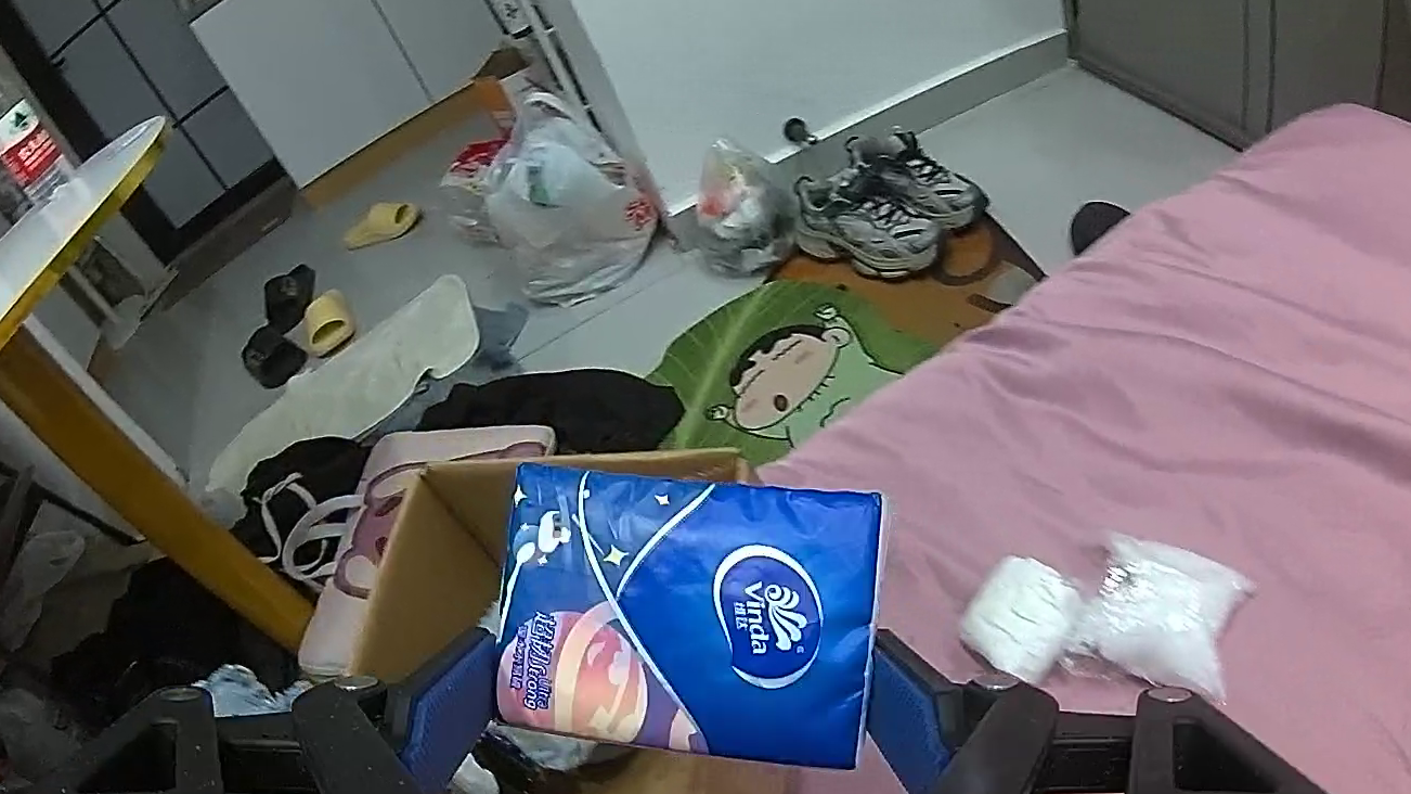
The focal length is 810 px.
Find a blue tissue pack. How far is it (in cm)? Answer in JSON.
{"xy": [694, 613], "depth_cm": 12.8}
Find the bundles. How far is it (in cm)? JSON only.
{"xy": [1100, 613], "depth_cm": 28.1}
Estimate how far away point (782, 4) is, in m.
1.13
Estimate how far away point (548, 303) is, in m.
1.38
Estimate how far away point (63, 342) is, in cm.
183.9
